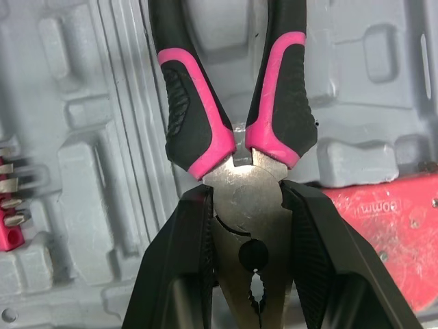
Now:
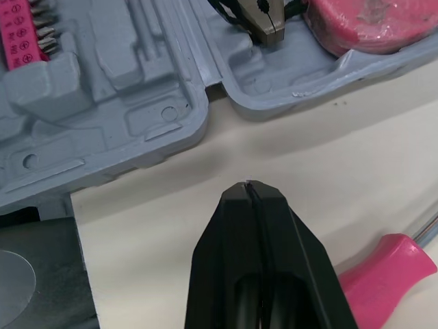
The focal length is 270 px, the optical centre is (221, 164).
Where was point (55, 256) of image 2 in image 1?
hidden
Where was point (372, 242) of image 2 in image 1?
out of view
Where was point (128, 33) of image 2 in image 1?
[104, 238]
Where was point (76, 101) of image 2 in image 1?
[51, 294]
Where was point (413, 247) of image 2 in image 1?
out of view
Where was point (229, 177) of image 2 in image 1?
out of view
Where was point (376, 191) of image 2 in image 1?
out of view
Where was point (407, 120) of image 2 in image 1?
out of view
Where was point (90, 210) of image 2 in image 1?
out of view
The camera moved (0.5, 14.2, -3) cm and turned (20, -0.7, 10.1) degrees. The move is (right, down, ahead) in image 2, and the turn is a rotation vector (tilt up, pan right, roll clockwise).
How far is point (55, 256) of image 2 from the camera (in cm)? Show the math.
Match in image 1: hidden, so can't triangulate
Estimated depth: about 21.2 cm
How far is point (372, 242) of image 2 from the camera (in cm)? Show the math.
Match in image 1: out of view, so can't triangulate
Estimated depth: about 11.3 cm
